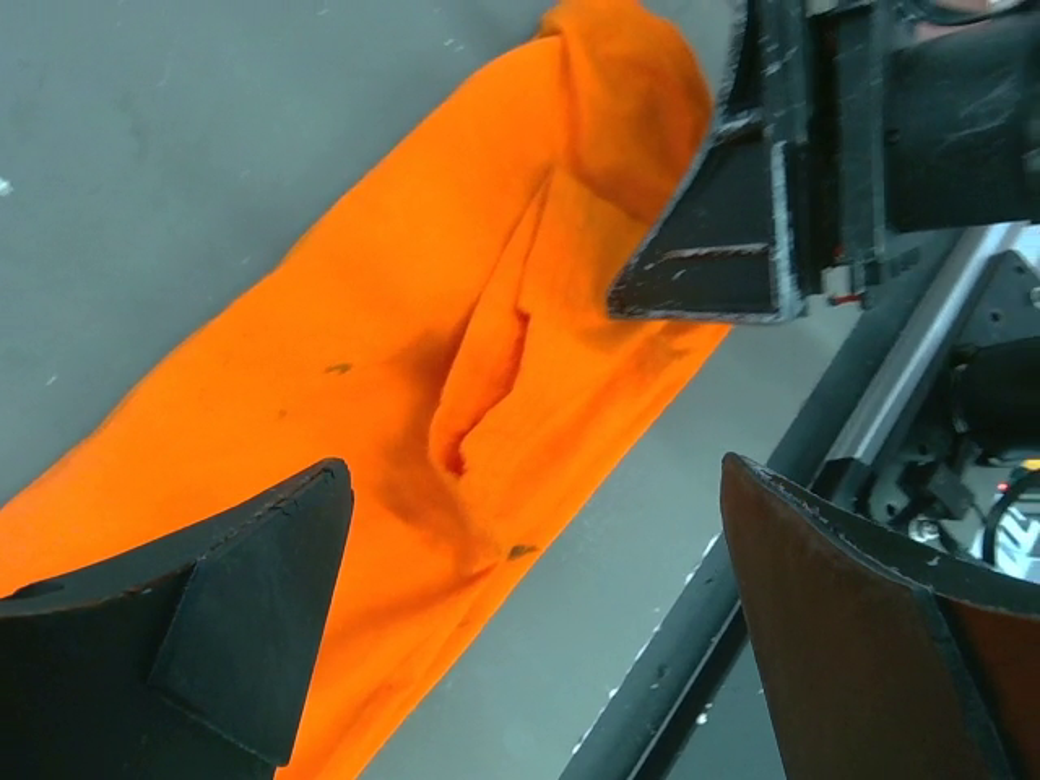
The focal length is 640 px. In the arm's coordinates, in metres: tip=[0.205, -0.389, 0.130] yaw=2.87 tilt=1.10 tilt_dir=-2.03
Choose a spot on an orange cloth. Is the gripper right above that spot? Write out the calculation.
Orange cloth: pixel (431, 342)
Going straight down, the gripper lands at: (450, 488)
Error right in the image ≈ -0.008 m
Error up in the image ≈ 0.056 m
Image right, in the arm's axes = (cos(yaw), sin(yaw)) = (cos(2.87), sin(2.87)) = (-0.963, 0.268)
Image up, in the arm's axes = (-sin(yaw), cos(yaw)) = (-0.268, -0.963)
Move = error right * image right + error up * image up = -0.008 * (-0.963, 0.268) + 0.056 * (-0.268, -0.963) = (-0.007, -0.056) m
New position = tip + move = (0.205, -0.389) + (-0.007, -0.056) = (0.198, -0.445) m
Distance to move = sqrt((-0.007)^2 + (-0.056)^2) = 0.056 m
Lined up (within 0.02 m)? 0.056 >= 0.02, so no
